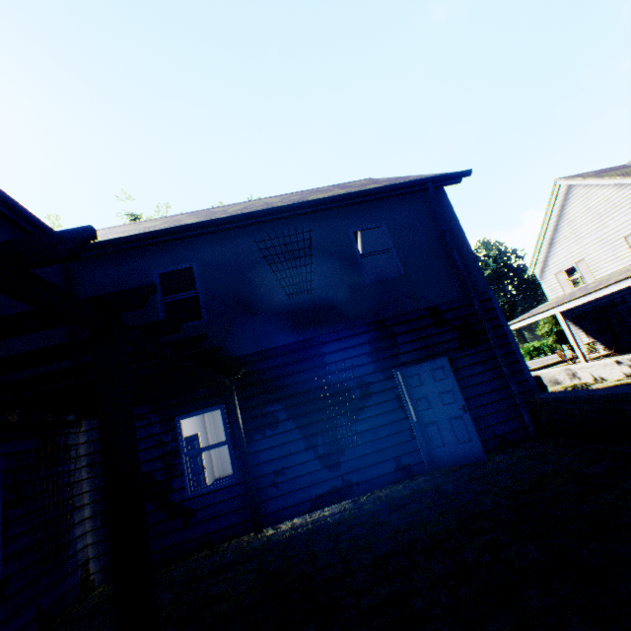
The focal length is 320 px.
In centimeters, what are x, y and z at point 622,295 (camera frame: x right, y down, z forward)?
(1824, -120, 1873)

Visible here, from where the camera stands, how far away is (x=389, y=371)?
7359 mm

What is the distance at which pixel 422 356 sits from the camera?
7.52 m

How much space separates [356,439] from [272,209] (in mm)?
5785

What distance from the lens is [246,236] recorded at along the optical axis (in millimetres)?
8117

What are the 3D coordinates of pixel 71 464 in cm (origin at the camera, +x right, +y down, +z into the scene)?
(-468, 286, 605)

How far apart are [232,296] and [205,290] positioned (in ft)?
2.15

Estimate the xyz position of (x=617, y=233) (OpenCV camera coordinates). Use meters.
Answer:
(17.44, -4.75, 18.20)

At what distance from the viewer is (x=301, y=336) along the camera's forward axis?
7445 millimetres

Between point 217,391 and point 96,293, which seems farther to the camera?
point 96,293

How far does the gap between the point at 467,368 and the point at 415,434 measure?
204 centimetres

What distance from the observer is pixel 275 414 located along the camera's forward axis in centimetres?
689

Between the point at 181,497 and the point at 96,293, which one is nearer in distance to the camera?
the point at 181,497

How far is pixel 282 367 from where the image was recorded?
7.21m

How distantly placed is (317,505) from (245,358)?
134 inches

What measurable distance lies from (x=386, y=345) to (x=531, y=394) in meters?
3.59

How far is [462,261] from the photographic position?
8359 mm

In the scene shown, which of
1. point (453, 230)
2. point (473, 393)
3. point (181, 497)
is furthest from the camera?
point (453, 230)

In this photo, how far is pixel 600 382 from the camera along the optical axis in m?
14.0

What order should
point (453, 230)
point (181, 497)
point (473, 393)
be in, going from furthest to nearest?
point (453, 230) > point (473, 393) > point (181, 497)

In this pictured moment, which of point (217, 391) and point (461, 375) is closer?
point (217, 391)

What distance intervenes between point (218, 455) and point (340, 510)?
11.4 meters

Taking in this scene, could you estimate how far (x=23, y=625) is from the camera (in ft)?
14.4
